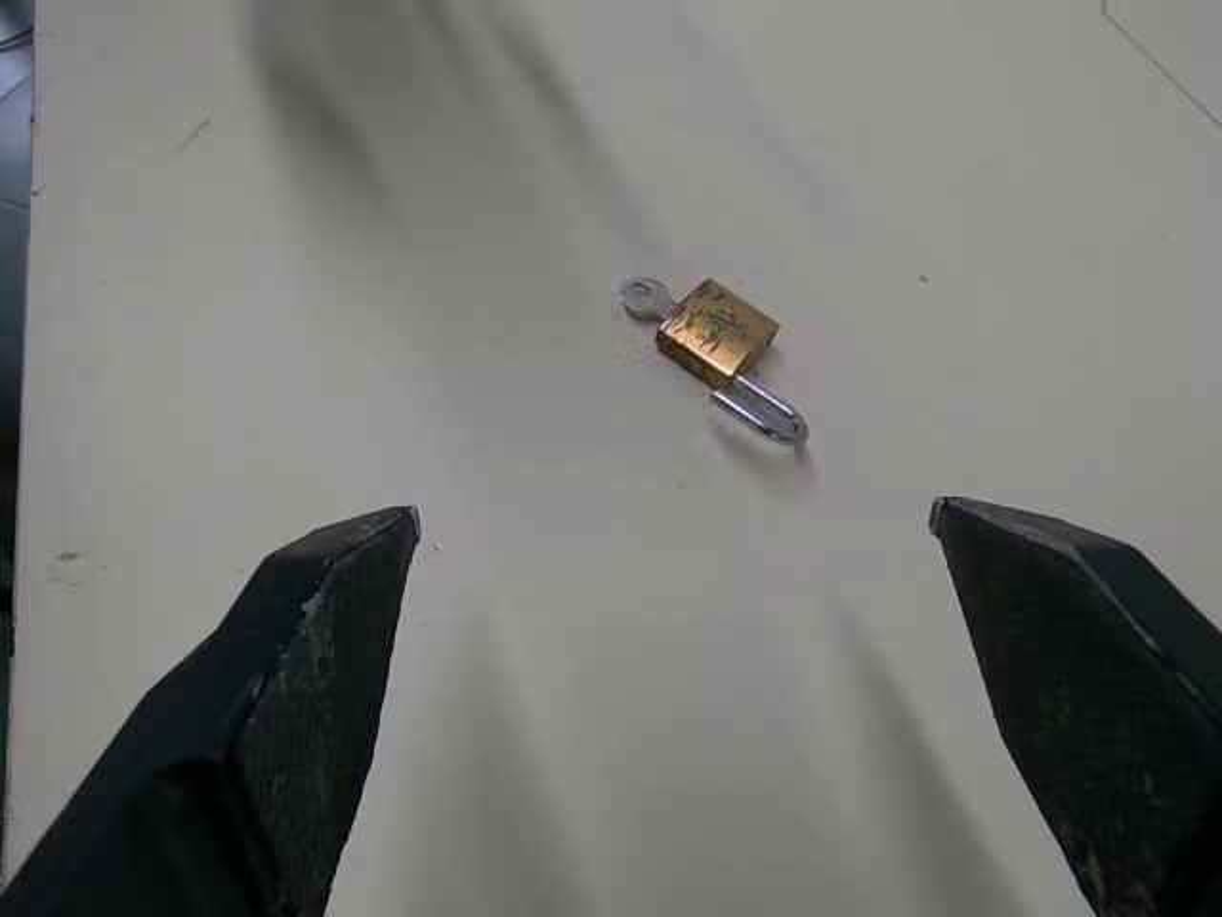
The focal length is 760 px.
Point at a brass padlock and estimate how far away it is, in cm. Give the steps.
Pixel: (715, 333)
Edges: (700, 376), (760, 312)
Apparent size = sqrt((760 - 700)**2 + (376 - 312)**2) = 88 px
True size ~ 2.4 cm
Distance = focal length * true size / apparent size = 760 * 2.4 / 88 = 20.7 cm
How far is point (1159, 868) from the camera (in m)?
0.061
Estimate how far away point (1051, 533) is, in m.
0.080
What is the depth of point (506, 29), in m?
0.255
